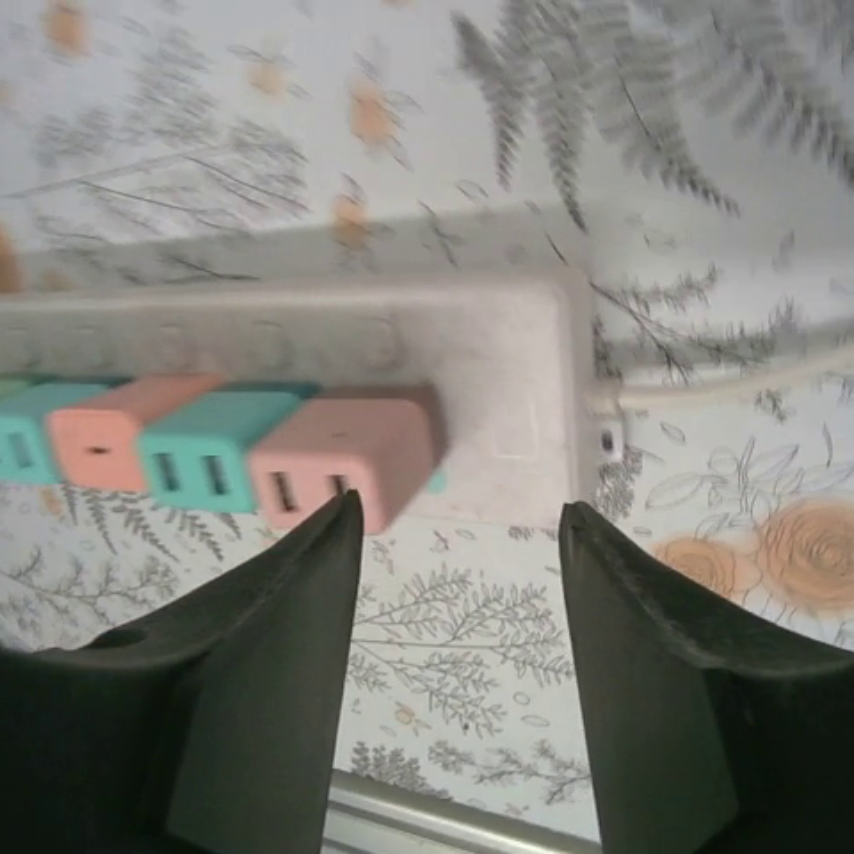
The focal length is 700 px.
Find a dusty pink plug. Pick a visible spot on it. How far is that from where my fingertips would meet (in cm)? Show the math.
Where the fingertips would meet: pixel (459, 514), depth ≈ 14.9 cm
Dusty pink plug: pixel (349, 454), depth ≈ 17.7 cm
Ahead = object depth - fingertip depth = 17.7 - 14.9 = 2.8 cm
Right of the fingertips ≈ -2.8 cm
Down from the fingertips ≈ -1.1 cm
Total distance = √(ahead² + right² + down²) = √(2.8² + (-2.8)² + (-1.1)²) = 4.1 cm
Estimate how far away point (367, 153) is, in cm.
22.8
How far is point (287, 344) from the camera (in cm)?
22.9
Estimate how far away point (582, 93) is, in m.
0.197
